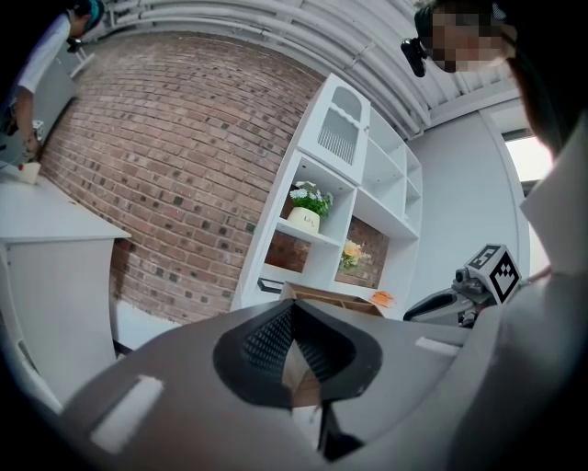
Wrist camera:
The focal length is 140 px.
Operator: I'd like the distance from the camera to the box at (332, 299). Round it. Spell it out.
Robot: Twenty-three centimetres
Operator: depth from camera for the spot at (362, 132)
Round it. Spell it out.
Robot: Fifty-five centimetres
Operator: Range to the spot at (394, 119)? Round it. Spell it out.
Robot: One hundred three centimetres
